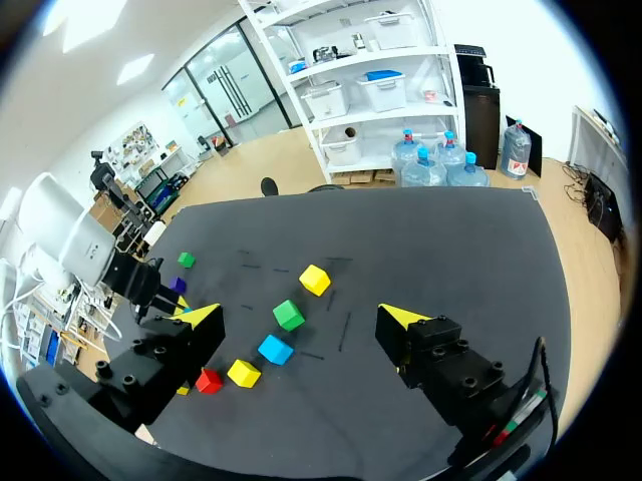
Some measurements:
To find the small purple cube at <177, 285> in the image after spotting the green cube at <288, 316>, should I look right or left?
left
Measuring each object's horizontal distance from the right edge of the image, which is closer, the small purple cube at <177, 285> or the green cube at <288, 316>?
the green cube
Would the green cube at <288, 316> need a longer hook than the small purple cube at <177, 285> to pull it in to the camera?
no
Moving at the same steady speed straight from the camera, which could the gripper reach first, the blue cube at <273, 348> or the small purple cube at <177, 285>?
the blue cube
